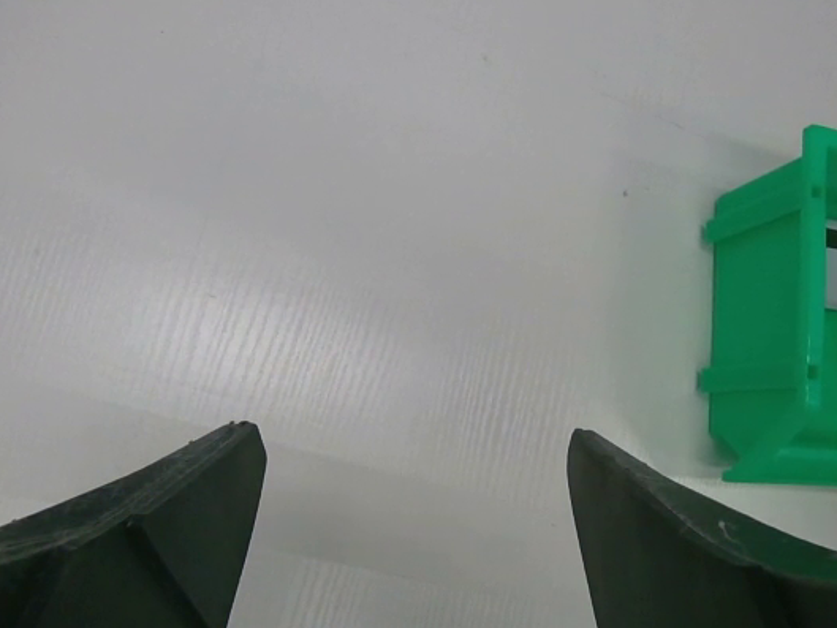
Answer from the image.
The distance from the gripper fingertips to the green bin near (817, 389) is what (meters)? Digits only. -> 0.233
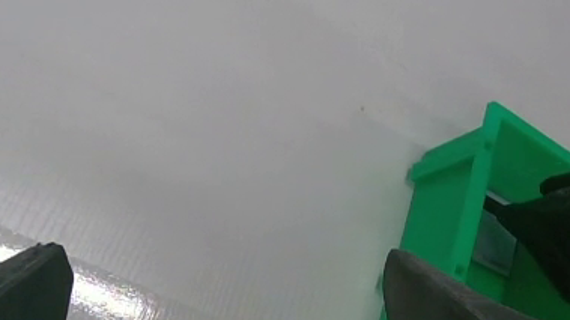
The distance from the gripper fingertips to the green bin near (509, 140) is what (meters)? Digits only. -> 0.322
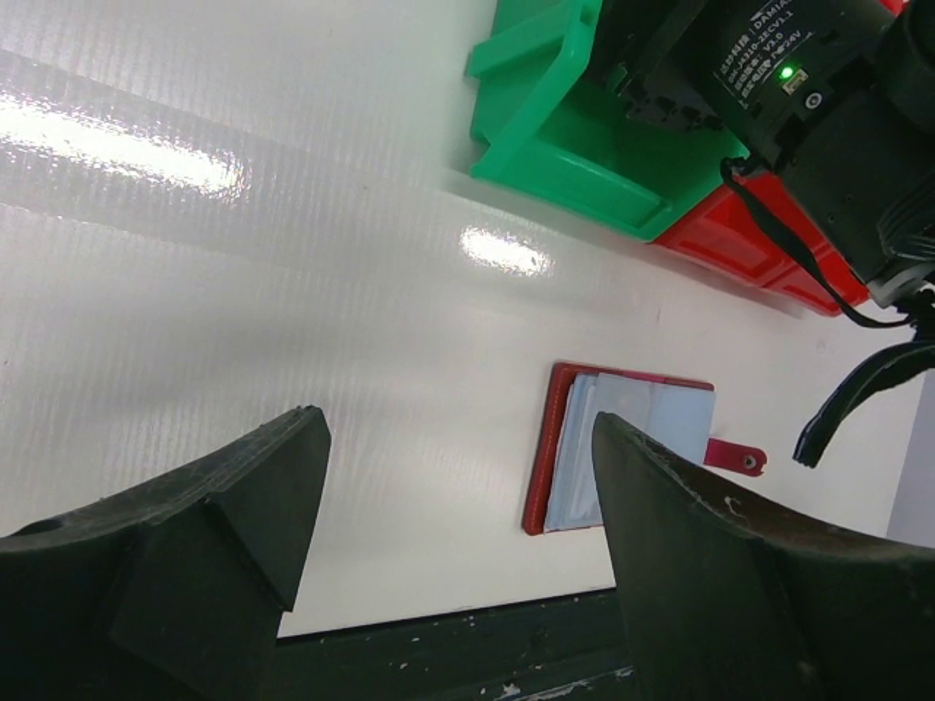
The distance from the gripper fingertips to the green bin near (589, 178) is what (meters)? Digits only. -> 0.160
